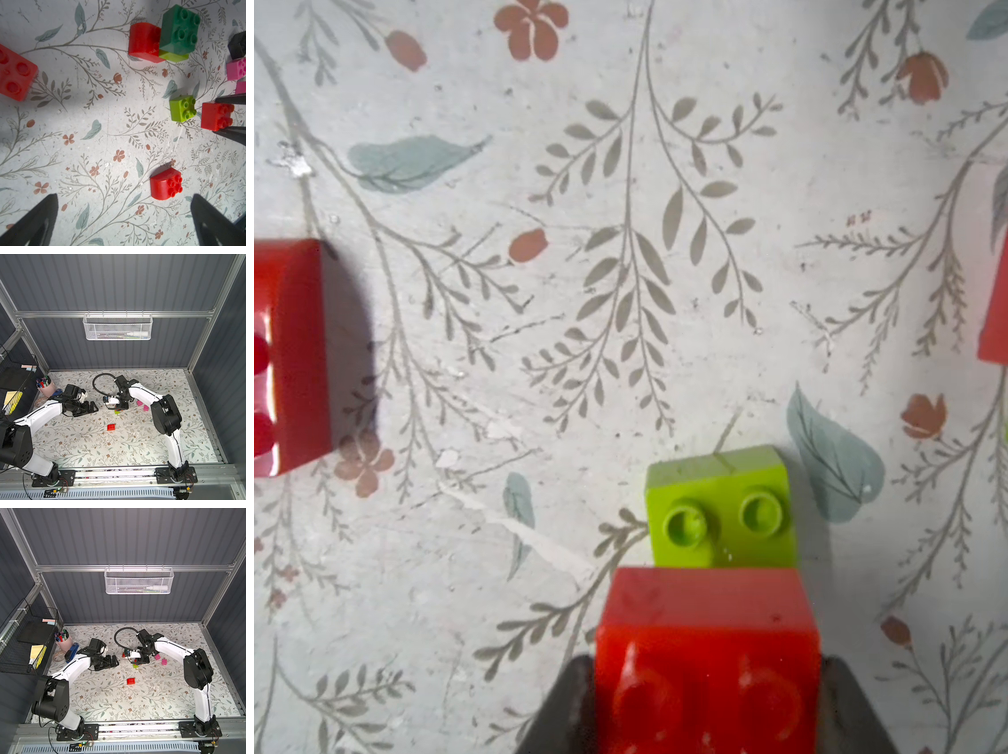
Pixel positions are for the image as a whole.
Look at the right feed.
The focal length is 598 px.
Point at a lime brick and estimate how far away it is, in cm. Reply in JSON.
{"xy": [719, 512], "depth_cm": 12.9}
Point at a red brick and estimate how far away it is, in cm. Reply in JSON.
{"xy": [707, 743], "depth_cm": 8.6}
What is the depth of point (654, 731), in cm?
8.5
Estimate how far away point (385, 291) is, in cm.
13.9
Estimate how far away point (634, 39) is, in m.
0.139
